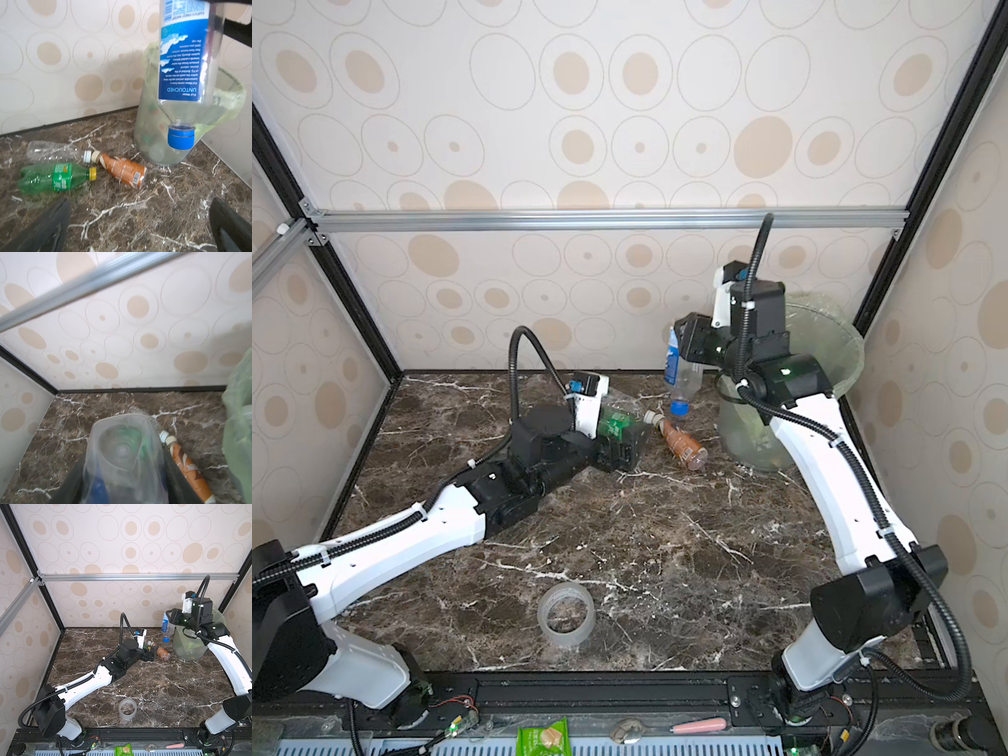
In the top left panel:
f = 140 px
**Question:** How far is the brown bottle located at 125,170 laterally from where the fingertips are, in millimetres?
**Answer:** left: 34 millimetres

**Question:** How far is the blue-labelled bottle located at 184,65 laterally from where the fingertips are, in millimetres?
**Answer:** right: 41 millimetres

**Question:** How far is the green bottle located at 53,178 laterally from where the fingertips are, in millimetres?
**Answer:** left: 189 millimetres

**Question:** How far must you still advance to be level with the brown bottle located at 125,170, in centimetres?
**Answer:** 22.2 centimetres

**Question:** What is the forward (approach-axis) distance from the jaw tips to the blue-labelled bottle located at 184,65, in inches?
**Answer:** 2.9 inches

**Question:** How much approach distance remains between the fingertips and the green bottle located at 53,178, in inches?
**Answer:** 6.8 inches

